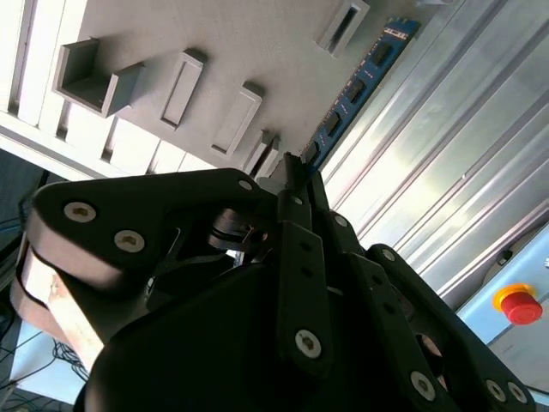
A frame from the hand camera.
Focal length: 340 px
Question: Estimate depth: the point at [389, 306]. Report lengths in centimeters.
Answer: The depth is 8.9cm.

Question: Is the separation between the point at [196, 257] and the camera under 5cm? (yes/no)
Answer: No.

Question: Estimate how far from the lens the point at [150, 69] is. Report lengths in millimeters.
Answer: 248mm or so.

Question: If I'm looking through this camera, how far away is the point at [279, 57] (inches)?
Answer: Estimated at 9.5in.

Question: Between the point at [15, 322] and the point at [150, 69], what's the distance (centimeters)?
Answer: My estimate is 180.7cm.

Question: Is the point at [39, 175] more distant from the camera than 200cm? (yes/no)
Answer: No.

